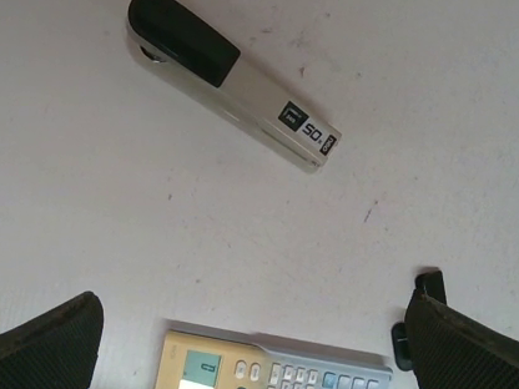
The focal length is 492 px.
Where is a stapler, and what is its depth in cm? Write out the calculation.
Position in the image: (235, 78)
Edge pixels: (128, 9), (327, 155)
Span in the image = √((327 - 128)² + (155 - 9)²) = 247 px
Real span ≈ 14.2 cm
Depth = focal length · real span / span in the image = 492 · 14.2 / 247 = 28.3 cm
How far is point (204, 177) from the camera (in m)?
0.333
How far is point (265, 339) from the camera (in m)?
0.347
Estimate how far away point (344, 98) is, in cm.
34.0
